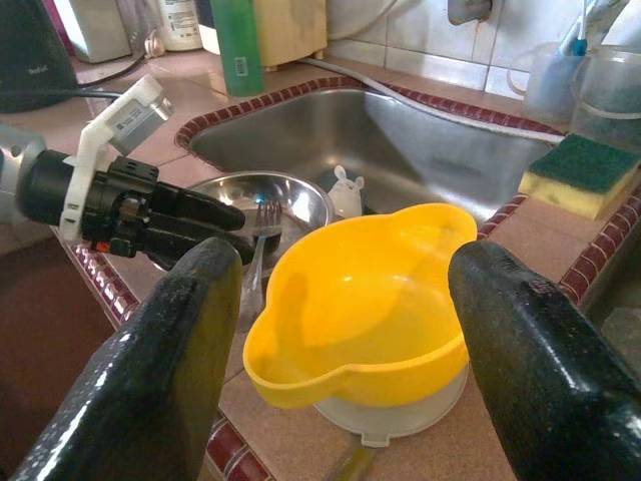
- From the camera, how far is pixel (532, 352)? Round it. Don't use digits.
- Six centimetres
- Q: distance between pixel (323, 232) and pixel (289, 318)? Round it. Don't use digits.
- Five centimetres
- How far back is pixel (219, 39) relative to pixel (372, 254), as seen by the camera? Round it. Don't use digits.
- Thirty-four centimetres
- Which of these is closer to the viewer: pixel (323, 232) or pixel (295, 168)?
- Pixel (323, 232)
